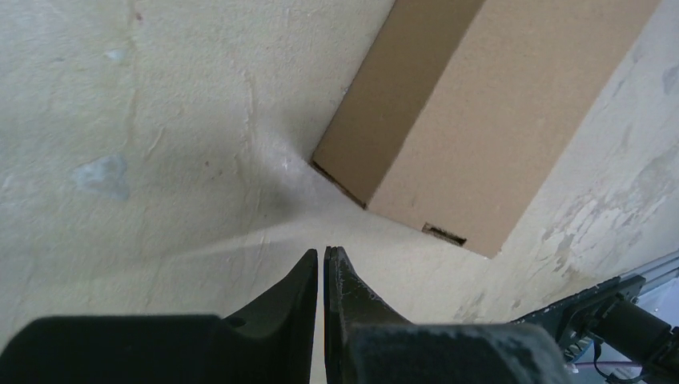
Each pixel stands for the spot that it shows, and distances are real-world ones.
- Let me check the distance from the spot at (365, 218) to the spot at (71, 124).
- 131 millimeters or so.
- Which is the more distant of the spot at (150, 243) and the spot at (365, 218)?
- The spot at (365, 218) is farther.
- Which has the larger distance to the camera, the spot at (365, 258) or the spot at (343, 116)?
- It would be the spot at (365, 258).
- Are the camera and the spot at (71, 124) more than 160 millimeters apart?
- Nope
